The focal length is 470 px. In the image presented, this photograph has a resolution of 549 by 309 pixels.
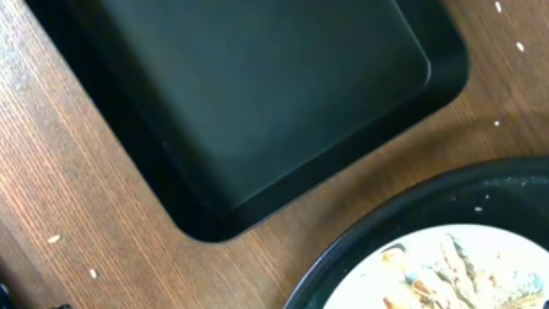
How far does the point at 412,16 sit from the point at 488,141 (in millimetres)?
94

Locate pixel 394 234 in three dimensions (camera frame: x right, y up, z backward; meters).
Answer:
(0.076, -0.050, -0.291)

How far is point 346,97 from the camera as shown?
11.47 inches

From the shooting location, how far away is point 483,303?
287 millimetres

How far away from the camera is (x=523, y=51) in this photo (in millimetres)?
288

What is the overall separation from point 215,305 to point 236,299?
1.5 cm

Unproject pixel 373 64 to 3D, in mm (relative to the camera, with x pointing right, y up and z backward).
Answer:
(61, 56, -289)

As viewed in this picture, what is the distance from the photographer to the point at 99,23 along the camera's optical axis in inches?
11.47

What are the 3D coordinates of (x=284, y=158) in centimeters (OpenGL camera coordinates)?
(0.7, -0.3, -29.6)

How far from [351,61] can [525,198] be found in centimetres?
14.3

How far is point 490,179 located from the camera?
0.940 ft

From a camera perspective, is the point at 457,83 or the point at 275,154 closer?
the point at 457,83

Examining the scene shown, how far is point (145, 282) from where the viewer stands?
1.007ft

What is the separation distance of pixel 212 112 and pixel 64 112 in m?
0.09

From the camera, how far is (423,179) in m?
0.28

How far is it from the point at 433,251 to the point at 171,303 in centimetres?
17.2

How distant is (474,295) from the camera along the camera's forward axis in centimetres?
28.7

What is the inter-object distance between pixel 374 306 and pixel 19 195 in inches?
9.18

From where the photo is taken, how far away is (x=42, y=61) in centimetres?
29.6

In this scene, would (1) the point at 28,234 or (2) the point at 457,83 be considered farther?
(1) the point at 28,234

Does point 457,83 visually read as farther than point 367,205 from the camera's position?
No
